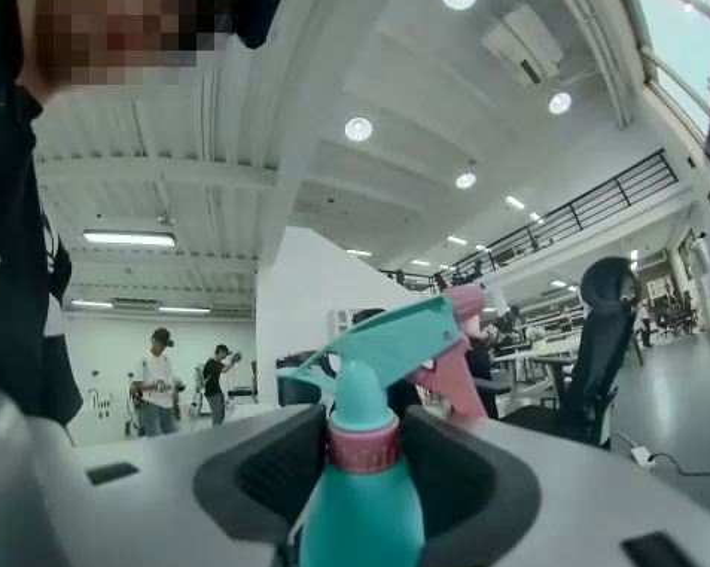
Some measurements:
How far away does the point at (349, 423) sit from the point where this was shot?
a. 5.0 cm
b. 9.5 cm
b. 9.5 cm
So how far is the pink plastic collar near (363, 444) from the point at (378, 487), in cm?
2.3 cm.
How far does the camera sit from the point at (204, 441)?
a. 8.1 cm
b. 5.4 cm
b. 5.4 cm
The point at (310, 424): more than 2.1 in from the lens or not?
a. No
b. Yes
b. Yes
